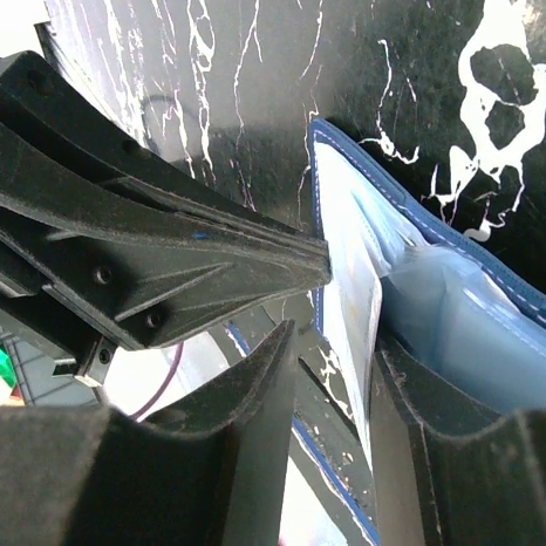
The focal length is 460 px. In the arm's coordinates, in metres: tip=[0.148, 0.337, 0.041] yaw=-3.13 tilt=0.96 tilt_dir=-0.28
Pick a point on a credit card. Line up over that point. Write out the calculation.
Credit card: at (357, 325)
Going straight down, the gripper lands at: (352, 319)
Gap right in the picture ≈ 0.004 m
Gap up in the picture ≈ 0.002 m
Picture right, in the arm's axes = (cos(yaw), sin(yaw)) = (cos(-3.13), sin(-3.13)) = (-1.000, -0.012)
Picture up, in the arm's axes = (-sin(yaw), cos(yaw)) = (0.012, -1.000)
Move = gap right · picture right + gap up · picture up = 0.004 · (-1.000, -0.012) + 0.002 · (0.012, -1.000) = (-0.004, -0.002) m
Goal = tip + move = (0.148, 0.337) + (-0.004, -0.002) = (0.144, 0.335) m
Length of the move = √((-0.004)² + (-0.002)²) = 0.004 m
Already lined up (within 0.02 m)? 0.004 < 0.02, so yes
